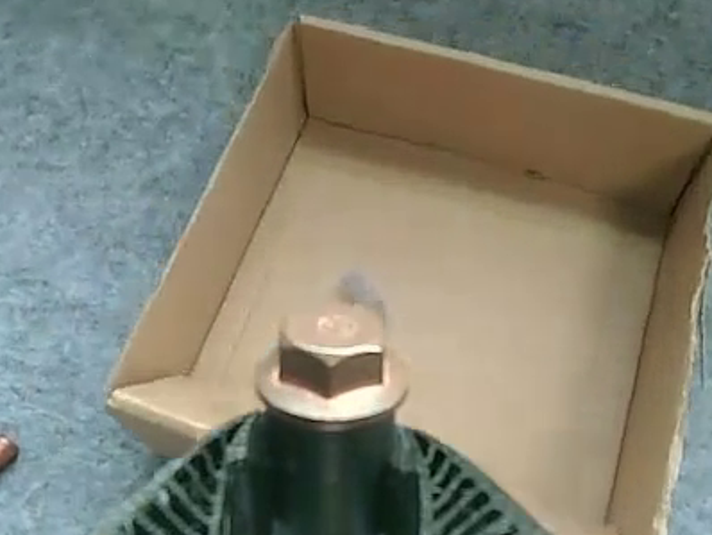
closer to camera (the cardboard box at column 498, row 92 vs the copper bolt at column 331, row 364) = copper bolt
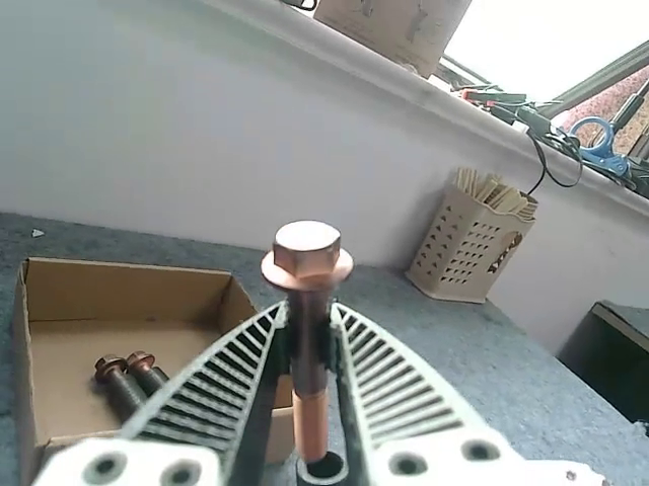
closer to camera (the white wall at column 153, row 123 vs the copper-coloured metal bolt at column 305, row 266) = copper-coloured metal bolt
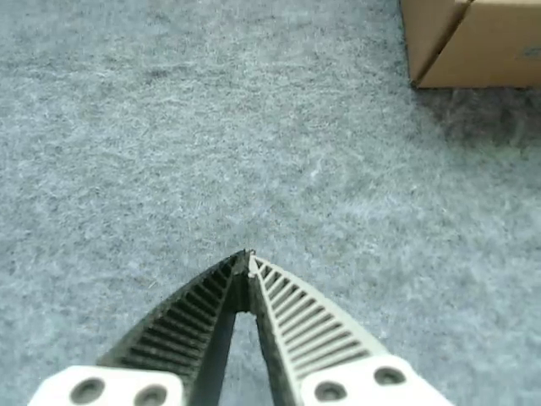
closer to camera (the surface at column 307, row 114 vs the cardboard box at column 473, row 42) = cardboard box at column 473, row 42
